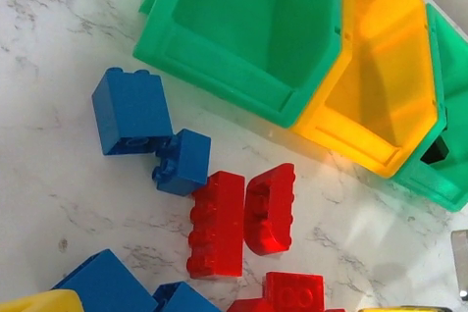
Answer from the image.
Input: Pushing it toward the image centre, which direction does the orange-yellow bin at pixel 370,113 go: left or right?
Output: left
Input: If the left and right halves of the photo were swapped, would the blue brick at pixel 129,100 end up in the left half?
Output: no
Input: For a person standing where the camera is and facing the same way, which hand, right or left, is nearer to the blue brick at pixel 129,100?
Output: left
